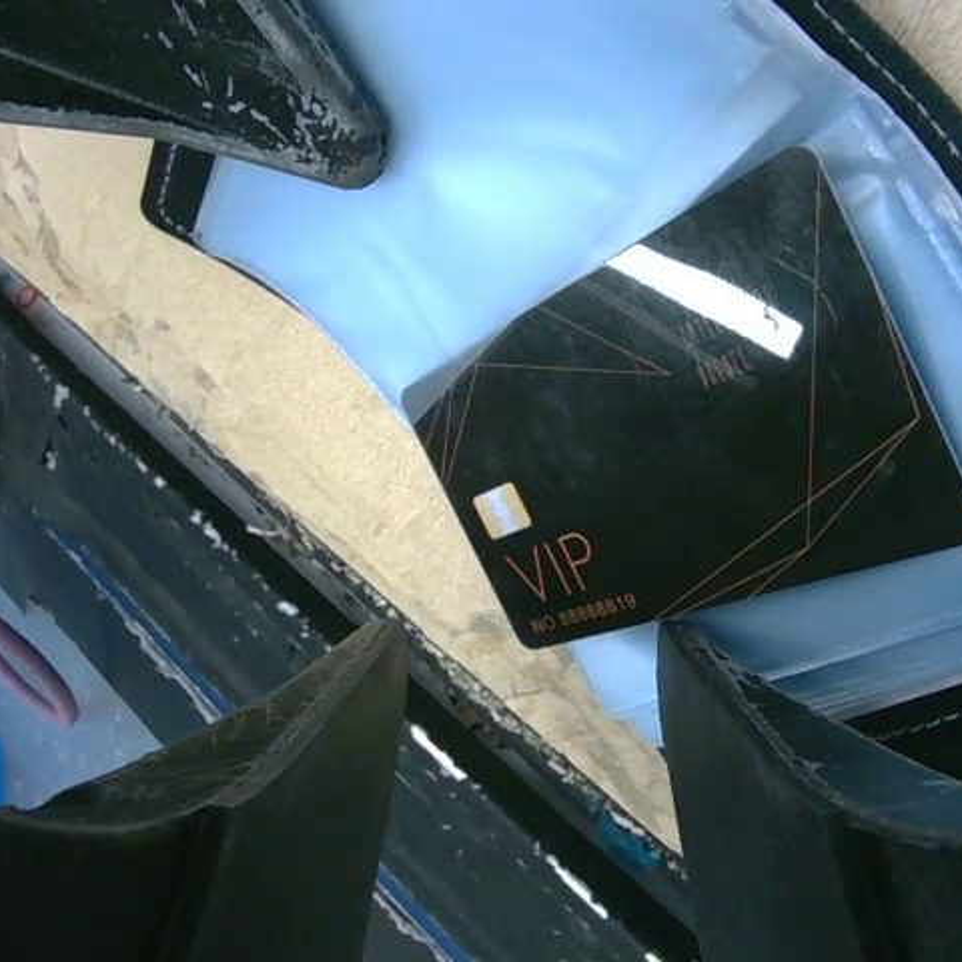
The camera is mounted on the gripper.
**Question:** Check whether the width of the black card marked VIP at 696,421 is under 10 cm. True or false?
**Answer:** True.

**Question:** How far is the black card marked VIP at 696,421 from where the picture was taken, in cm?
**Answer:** Around 12.7 cm.

